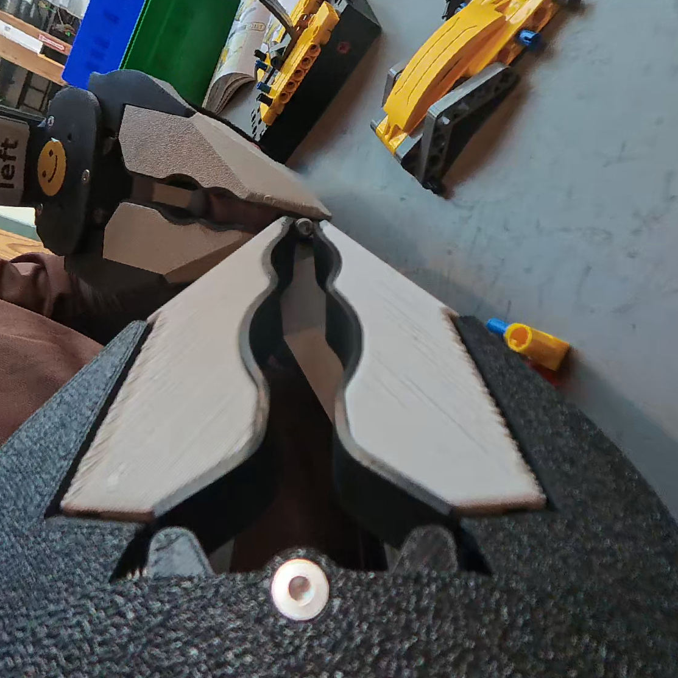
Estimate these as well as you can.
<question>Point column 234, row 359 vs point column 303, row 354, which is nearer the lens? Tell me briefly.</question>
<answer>Point column 234, row 359.</answer>
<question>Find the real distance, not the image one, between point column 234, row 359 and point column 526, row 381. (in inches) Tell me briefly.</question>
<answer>The distance is about 2.0in.</answer>
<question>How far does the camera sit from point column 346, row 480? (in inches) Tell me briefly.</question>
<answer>Approximately 3.1in.</answer>
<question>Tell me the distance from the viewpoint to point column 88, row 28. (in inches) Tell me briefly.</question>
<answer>Its depth is about 30.0in.</answer>
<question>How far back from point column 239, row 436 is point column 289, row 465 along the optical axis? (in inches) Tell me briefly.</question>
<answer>Looks like 8.9in.</answer>
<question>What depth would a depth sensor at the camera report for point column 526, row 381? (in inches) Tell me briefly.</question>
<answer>About 3.4in.</answer>
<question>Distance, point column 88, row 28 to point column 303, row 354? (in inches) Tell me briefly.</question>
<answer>The distance is about 34.1in.</answer>
